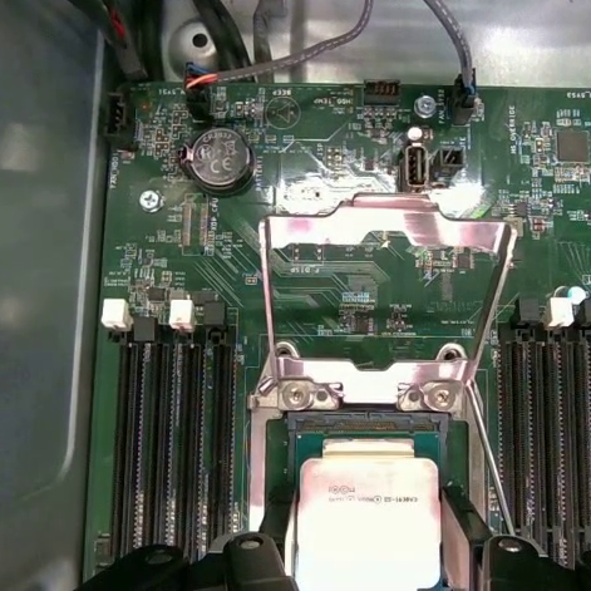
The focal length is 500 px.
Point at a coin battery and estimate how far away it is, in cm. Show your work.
Position in the image: (217, 158)
Endpoints: (196, 137), (245, 186)
Size in pixels = sqrt((245 - 196)^2 + (186 - 137)^2) = 69 px
Actual size: about 2.3 cm
Distance from the camera = focal length * actual size / size in pixels = 500 * 2.3 / 69 = 16.7 cm
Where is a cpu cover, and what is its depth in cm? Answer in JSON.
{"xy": [392, 205], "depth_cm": 11.7}
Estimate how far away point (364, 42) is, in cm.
19.1
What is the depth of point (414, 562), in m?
0.141
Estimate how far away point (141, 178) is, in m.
0.171
